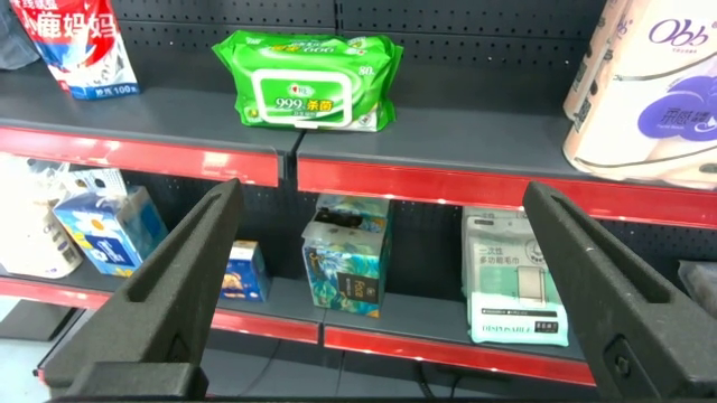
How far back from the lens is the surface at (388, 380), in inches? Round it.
36 inches.
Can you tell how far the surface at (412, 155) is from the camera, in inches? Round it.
17 inches.
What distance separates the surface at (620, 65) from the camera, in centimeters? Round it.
34 centimeters.
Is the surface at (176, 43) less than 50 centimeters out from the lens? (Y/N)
N.
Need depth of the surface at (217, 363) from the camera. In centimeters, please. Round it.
96 centimeters.
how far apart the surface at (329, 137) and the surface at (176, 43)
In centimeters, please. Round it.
41 centimeters.
